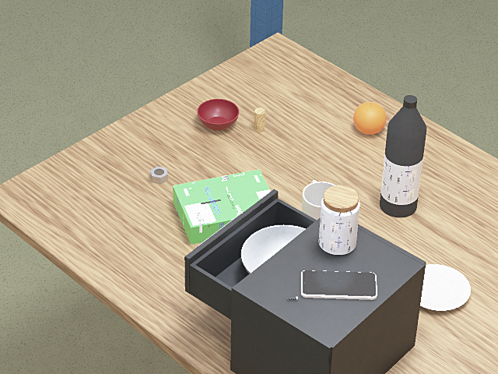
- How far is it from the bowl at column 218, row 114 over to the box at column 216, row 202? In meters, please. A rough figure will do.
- 0.4 m.
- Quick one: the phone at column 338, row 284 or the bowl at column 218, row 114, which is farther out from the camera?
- The bowl.
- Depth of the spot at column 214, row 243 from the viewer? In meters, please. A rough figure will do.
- 2.9 m.
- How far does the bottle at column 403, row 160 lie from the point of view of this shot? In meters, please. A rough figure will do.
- 3.2 m.
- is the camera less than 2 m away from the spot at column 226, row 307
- Nope.
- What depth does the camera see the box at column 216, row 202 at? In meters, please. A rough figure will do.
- 3.2 m.
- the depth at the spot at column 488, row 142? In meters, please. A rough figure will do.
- 4.9 m.
